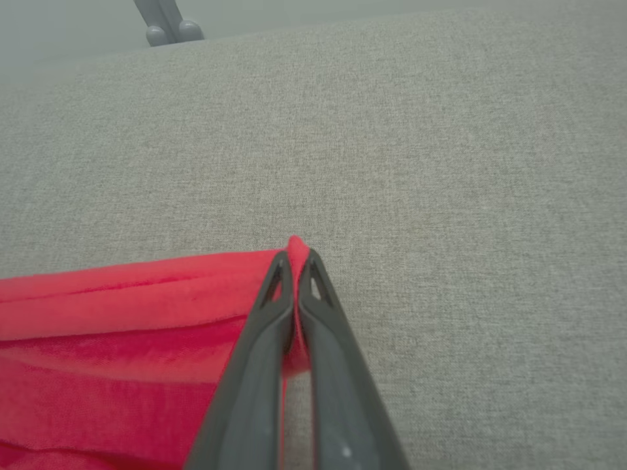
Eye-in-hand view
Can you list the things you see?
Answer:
Red cloth, grey gripper fingers, grey textured surface, grey two-pronged object at the top
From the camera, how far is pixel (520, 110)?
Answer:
8.6 in
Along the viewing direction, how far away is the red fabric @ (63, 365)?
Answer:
6.1 in
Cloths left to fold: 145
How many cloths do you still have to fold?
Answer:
145 cloths
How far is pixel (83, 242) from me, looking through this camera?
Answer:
7.7 in
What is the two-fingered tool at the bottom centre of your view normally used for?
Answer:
Gripping and picking things up
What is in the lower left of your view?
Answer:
Folded red cloth
